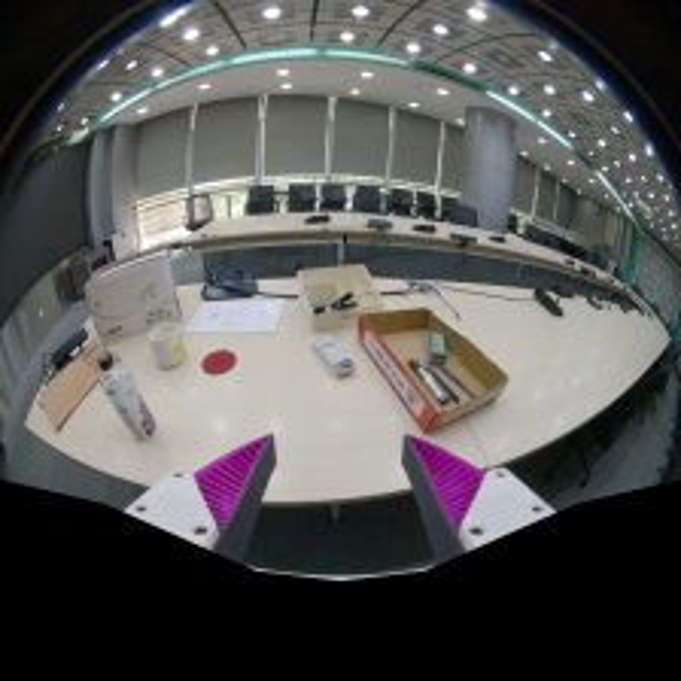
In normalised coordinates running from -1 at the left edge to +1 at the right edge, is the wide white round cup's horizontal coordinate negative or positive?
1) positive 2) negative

2)

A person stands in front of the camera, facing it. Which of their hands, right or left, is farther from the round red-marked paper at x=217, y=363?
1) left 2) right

1)

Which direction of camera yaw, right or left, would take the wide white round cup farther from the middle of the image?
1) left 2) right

2)

